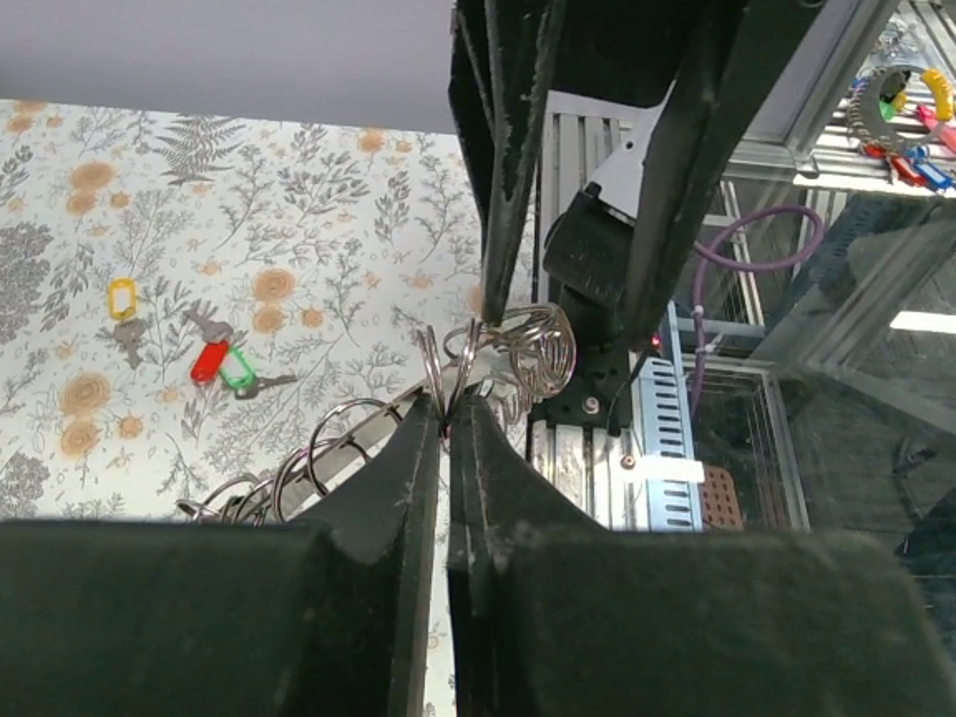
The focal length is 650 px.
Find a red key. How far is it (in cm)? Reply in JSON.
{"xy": [206, 369], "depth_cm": 54.2}
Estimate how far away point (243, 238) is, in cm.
63.8
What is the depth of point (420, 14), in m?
0.68
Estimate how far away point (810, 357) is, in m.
0.58
